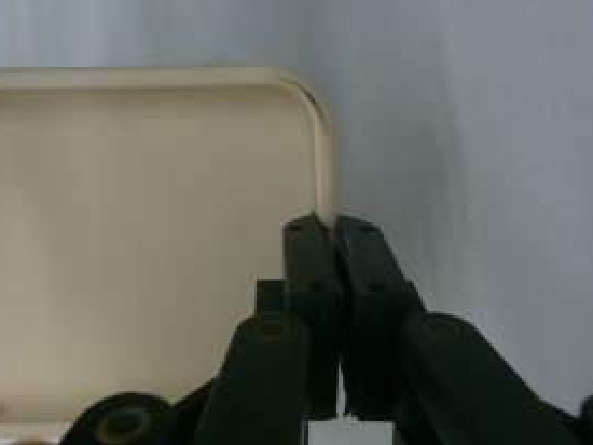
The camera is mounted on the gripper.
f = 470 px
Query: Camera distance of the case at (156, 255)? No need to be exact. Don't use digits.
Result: Thirteen centimetres
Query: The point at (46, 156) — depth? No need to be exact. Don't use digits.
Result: Thirteen centimetres
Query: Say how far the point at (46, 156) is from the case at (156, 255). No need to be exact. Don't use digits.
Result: Four centimetres
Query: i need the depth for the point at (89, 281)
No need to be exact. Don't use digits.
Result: Thirteen centimetres
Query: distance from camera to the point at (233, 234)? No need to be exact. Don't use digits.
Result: Thirteen centimetres
